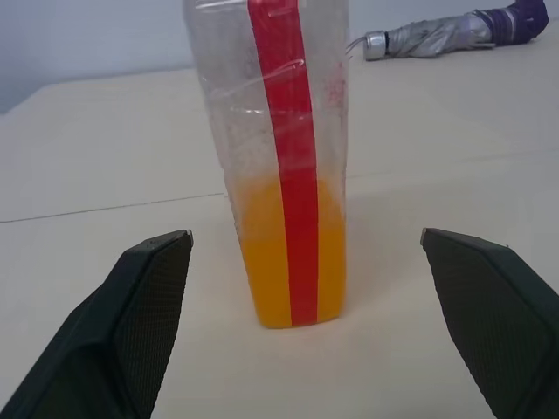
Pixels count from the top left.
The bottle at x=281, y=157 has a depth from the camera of 11.6 cm.
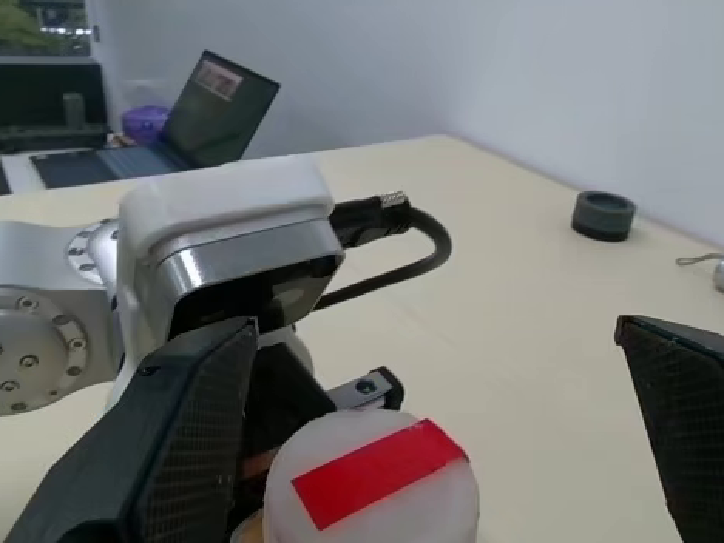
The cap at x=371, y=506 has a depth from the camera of 10.6 cm.
